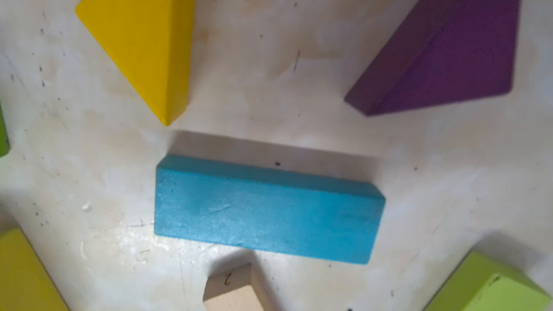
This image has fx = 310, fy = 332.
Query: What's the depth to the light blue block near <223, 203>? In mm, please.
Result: about 122 mm
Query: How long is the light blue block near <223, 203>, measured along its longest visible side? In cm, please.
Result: about 8.9 cm
